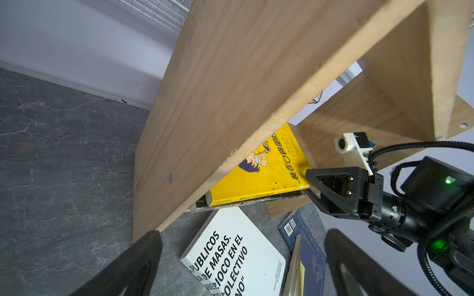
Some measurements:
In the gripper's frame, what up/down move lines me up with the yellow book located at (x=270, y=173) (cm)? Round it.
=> 5 centimeters down
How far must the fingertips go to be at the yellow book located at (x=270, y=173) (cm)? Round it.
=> approximately 15 centimeters
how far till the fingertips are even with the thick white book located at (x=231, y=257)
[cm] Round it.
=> approximately 16 centimeters
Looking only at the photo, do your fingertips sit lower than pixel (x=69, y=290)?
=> no
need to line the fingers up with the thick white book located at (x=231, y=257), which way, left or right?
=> left
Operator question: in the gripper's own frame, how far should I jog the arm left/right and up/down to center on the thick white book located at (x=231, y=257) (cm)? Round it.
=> 2 centimeters left, 27 centimeters down
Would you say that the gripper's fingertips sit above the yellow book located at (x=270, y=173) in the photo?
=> no
